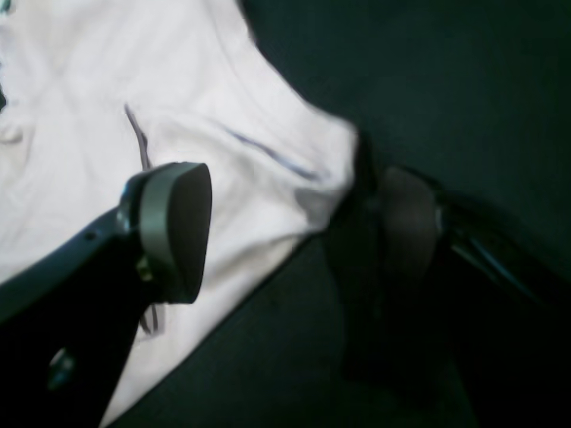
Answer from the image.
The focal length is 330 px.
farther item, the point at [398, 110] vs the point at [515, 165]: The point at [398, 110].
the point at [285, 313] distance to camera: 8 inches.
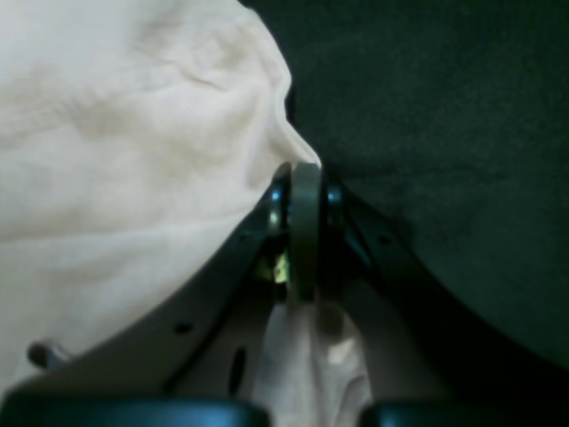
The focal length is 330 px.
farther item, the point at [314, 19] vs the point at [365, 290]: The point at [314, 19].
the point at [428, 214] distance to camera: 5 inches.
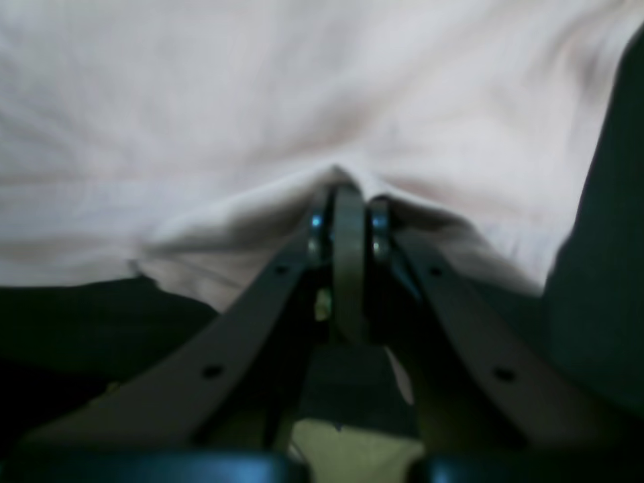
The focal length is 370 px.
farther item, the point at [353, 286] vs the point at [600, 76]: The point at [600, 76].
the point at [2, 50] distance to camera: 11 inches.
